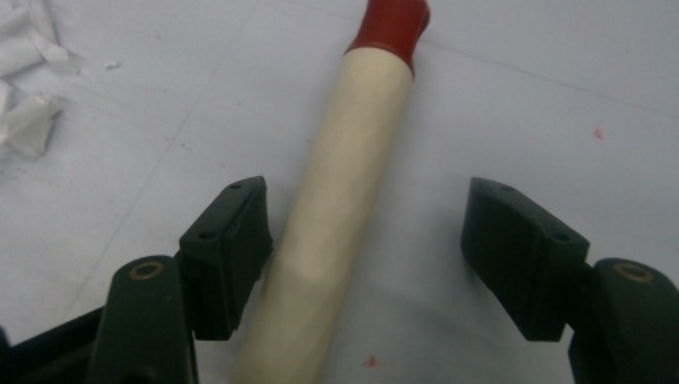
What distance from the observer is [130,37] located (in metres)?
0.132

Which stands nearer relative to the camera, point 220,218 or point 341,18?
point 220,218

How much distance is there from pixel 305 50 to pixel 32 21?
104 mm

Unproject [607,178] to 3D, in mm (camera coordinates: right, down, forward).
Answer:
(93, -5, 119)

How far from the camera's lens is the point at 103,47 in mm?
130

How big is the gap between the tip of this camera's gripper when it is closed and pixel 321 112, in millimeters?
39

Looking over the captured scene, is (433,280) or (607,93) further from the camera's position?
(607,93)

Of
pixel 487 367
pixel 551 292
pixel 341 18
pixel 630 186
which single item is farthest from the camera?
pixel 341 18

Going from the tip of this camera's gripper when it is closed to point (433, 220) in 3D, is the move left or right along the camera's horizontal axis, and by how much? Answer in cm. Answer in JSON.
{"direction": "right", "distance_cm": 2.1}

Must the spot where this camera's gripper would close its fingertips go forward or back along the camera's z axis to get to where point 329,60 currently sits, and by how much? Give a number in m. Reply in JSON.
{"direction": "forward", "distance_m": 0.019}

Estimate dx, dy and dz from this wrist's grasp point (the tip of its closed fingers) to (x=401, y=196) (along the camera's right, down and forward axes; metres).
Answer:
(0.012, -0.005, 0.002)

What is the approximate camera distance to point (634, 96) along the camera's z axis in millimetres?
131

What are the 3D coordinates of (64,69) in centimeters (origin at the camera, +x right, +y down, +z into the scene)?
(-10.0, -4.5, 12.6)

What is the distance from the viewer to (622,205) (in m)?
0.116

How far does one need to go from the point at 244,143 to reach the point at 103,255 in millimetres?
55

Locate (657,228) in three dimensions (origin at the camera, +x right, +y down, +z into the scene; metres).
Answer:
(0.105, 0.012, 0.114)

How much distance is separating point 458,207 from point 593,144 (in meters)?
0.057

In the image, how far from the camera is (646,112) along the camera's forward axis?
0.129m

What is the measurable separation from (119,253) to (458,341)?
0.340 ft

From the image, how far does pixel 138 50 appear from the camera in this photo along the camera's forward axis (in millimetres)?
130

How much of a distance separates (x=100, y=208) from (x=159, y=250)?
0.024 m

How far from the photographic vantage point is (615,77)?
0.134 metres

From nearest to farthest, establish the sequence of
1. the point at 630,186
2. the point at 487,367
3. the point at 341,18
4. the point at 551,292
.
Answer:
the point at 551,292
the point at 487,367
the point at 630,186
the point at 341,18

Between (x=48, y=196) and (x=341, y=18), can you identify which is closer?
(x=48, y=196)

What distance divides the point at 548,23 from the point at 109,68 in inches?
6.80

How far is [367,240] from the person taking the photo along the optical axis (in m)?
0.109

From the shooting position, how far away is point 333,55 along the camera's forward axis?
5.22 inches
